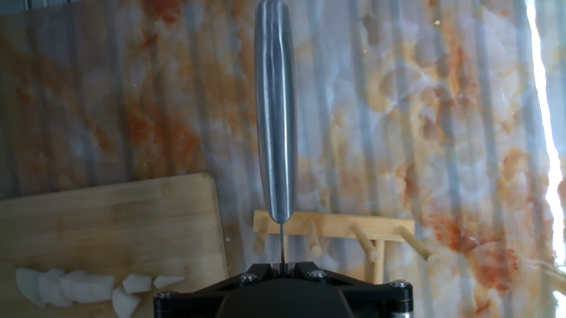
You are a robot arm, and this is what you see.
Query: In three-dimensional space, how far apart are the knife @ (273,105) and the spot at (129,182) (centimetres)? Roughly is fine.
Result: Looks like 28 cm.
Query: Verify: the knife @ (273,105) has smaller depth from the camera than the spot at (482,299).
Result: Yes
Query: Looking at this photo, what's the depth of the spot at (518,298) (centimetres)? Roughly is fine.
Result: Roughly 41 cm from the viewpoint.
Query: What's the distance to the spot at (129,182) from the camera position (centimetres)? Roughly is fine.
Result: That's 40 cm.
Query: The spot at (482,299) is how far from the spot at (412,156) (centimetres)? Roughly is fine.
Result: It's about 16 cm.
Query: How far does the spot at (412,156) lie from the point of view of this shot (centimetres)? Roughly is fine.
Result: Estimated at 40 cm.
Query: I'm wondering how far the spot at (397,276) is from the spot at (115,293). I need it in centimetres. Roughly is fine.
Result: It's about 28 cm.
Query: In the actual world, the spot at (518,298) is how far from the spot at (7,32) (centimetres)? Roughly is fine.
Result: Around 59 cm, point to point.
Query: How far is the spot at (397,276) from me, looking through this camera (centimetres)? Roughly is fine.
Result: Depth: 41 cm.
